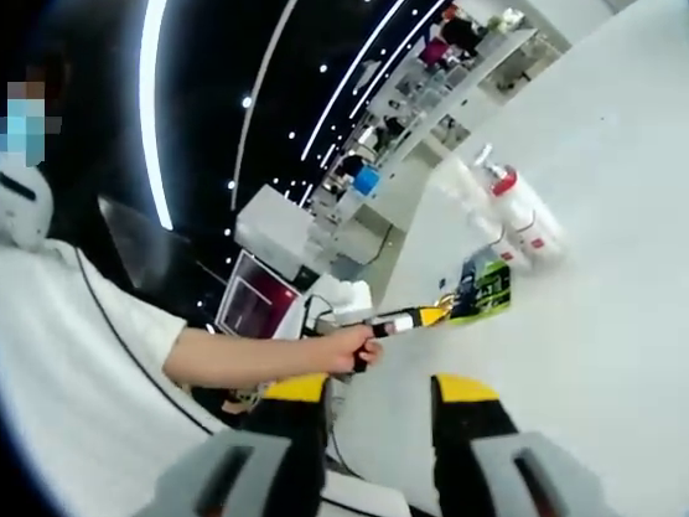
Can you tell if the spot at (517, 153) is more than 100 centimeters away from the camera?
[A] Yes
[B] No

[B]

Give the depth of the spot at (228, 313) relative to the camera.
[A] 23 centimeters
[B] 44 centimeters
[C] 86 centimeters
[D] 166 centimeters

[C]

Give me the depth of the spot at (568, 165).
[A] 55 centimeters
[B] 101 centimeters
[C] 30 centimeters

[C]

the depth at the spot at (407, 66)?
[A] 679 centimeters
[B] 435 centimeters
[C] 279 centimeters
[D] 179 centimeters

[B]

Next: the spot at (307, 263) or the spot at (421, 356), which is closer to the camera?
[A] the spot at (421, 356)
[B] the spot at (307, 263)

[A]

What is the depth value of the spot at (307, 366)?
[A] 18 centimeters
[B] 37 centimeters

[B]

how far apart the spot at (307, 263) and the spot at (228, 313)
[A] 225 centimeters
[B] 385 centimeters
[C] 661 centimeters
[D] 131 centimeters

[B]

